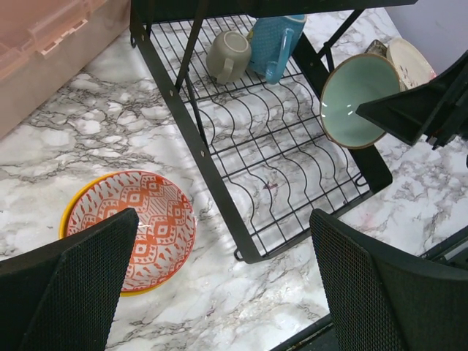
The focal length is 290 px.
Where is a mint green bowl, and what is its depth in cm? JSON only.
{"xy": [366, 78], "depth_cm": 37.4}
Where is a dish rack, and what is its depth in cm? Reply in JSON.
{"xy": [268, 162], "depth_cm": 47.1}
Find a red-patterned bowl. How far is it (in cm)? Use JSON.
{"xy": [164, 239], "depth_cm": 31.8}
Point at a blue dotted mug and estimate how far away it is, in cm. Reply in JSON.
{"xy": [273, 36], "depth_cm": 43.4}
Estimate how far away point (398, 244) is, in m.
0.51
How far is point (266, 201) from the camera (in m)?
0.44
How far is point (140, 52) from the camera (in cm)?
42.6
